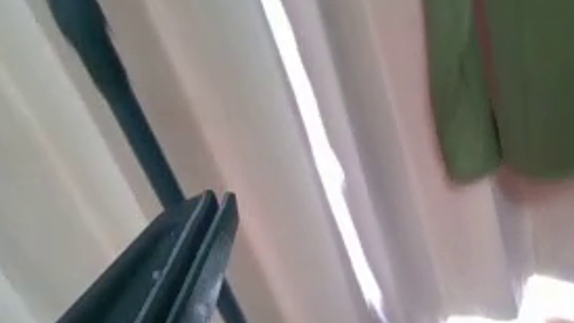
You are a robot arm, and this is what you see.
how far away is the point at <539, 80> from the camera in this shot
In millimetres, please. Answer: 739 millimetres
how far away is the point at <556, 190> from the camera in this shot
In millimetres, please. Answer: 1031 millimetres
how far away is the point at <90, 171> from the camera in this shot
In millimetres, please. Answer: 818 millimetres
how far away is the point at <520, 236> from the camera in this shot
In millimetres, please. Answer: 1030 millimetres
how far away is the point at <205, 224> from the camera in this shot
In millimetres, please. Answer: 186 millimetres
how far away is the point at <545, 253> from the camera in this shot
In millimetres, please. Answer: 1070 millimetres
